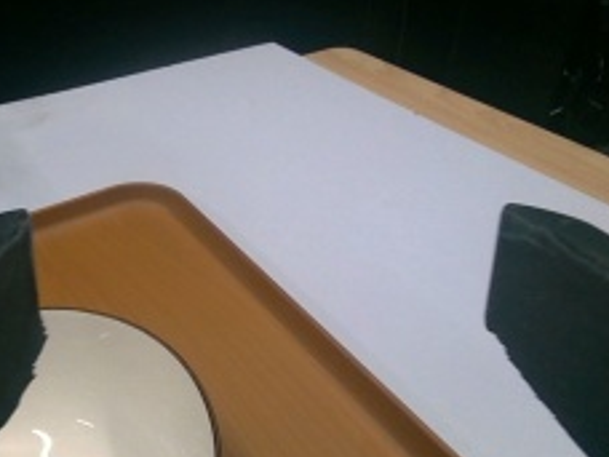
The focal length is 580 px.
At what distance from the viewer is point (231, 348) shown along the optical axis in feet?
0.88

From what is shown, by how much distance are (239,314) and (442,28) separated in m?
1.35

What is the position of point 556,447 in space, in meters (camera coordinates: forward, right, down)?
(0.250, 0.097, 0.086)

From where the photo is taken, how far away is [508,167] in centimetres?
42.7

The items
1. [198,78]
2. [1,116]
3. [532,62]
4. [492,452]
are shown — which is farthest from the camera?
[532,62]

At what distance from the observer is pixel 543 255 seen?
0.09 m

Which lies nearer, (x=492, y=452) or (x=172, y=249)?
(x=492, y=452)

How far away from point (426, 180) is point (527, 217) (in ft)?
1.05

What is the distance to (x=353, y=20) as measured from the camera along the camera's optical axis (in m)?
1.43

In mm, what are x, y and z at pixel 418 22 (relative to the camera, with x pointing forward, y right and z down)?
(1460, 273, -505)

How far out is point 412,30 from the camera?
58.00 inches

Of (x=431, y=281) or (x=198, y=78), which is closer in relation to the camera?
(x=431, y=281)

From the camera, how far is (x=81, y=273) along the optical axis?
0.30 metres

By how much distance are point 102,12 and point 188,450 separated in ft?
3.04

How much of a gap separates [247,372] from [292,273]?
0.07 m

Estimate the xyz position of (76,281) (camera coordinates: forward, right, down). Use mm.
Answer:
(294, -120, 29)

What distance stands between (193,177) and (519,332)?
0.32m

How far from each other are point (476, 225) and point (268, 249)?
12.8 centimetres

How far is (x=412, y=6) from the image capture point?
1.44m

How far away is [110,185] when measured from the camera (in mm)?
373

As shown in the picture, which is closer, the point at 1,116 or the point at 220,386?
the point at 220,386

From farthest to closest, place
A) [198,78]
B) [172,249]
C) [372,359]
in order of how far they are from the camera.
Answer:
[198,78]
[172,249]
[372,359]

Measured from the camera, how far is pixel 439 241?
0.35 meters
